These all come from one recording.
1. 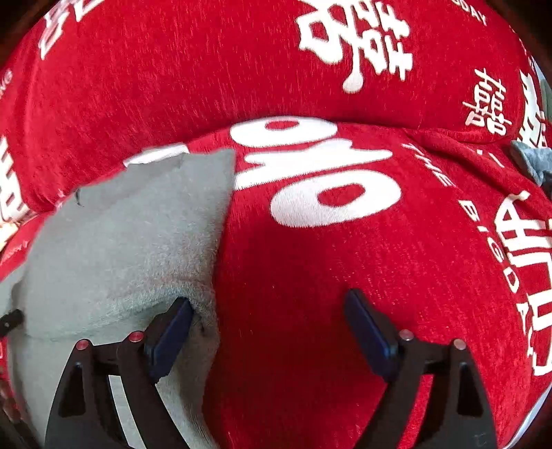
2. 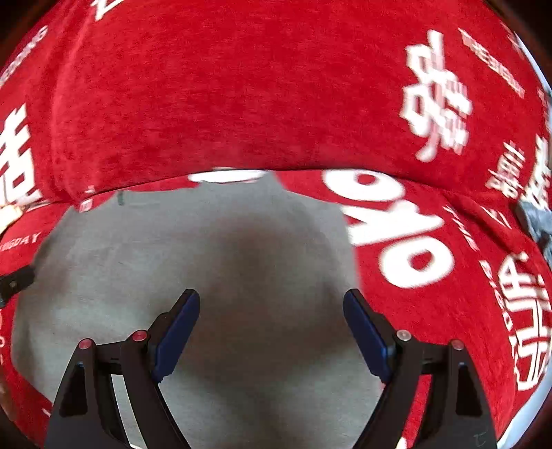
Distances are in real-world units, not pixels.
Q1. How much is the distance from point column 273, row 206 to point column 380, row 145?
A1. 17.3 cm.

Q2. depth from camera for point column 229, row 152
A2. 25.0 cm.

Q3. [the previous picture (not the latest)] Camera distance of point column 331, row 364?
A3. 9.5 cm.

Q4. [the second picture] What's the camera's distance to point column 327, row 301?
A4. 15.6 cm.

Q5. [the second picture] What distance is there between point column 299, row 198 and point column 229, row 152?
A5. 10.6 cm.

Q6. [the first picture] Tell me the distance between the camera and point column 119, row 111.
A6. 19.2 cm.

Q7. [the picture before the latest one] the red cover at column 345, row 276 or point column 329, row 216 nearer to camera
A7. The red cover at column 345, row 276.

